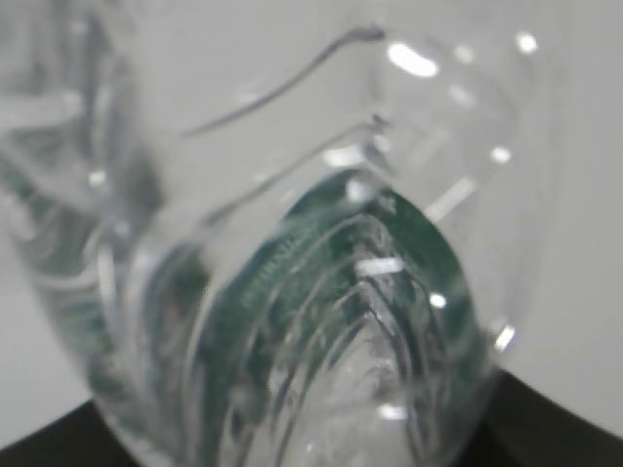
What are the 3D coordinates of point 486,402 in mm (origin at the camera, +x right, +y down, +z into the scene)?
(27, 26, 76)

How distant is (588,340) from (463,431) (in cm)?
27.2

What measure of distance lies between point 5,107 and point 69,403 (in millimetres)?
240

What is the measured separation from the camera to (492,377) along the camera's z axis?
0.278 feet

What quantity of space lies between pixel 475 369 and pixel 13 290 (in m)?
0.335

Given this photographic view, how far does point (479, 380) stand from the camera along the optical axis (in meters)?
0.083

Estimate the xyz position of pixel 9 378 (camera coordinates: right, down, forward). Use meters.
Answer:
(-0.214, 0.102, 0.346)

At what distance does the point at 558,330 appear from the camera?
12.18 inches

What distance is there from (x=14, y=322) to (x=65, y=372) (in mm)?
76

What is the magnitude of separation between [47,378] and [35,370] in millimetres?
15

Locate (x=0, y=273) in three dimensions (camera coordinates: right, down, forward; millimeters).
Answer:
(-204, 26, 318)

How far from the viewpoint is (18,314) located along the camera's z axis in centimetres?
33.9

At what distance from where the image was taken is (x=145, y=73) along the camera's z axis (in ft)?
1.074

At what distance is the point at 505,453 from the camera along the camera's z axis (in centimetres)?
6.1

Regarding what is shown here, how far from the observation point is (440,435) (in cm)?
9.1

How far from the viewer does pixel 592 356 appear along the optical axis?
30.1 cm

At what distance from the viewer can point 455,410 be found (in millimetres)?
82
